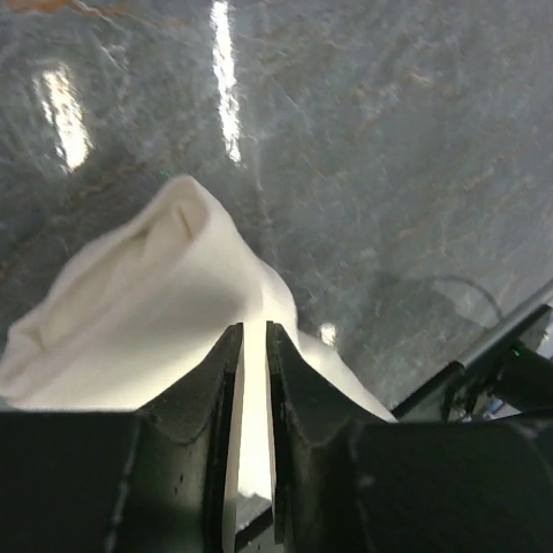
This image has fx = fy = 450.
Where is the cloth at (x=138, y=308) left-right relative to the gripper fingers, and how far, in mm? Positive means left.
34
